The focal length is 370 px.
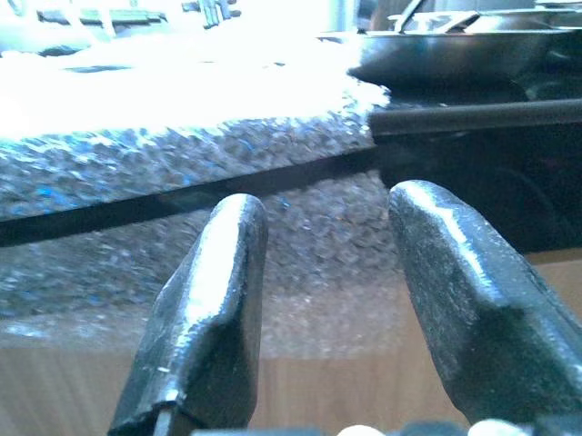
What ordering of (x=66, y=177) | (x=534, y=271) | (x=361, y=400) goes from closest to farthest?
(x=534, y=271) → (x=66, y=177) → (x=361, y=400)

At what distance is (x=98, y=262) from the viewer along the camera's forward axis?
17.4 centimetres

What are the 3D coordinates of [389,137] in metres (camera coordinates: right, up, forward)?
(0.050, 0.037, 0.179)

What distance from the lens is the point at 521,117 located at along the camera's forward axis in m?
0.195

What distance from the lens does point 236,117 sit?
0.161 meters

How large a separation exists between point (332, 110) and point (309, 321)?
11.1 centimetres

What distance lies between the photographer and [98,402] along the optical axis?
0.267 meters

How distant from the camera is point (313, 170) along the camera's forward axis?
6.70 inches

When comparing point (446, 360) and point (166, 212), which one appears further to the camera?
point (166, 212)

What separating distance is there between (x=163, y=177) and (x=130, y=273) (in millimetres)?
53

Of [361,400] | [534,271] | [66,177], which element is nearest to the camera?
[534,271]

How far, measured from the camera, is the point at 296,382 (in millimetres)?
278

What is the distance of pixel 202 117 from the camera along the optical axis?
0.524 ft

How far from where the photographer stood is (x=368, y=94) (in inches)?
6.72

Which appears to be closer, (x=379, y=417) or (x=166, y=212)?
(x=166, y=212)

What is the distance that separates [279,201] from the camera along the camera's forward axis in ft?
0.563

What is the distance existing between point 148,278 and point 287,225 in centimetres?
7.3

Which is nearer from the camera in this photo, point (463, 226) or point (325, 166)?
point (463, 226)

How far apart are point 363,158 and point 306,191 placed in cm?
3.2

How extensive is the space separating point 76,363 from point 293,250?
181 mm

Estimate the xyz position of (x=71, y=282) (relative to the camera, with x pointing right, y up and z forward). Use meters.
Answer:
(-0.105, -0.034, 0.177)

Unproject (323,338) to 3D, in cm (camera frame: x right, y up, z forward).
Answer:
(2.0, -7.1, 20.6)

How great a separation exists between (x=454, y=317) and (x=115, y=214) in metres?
0.149
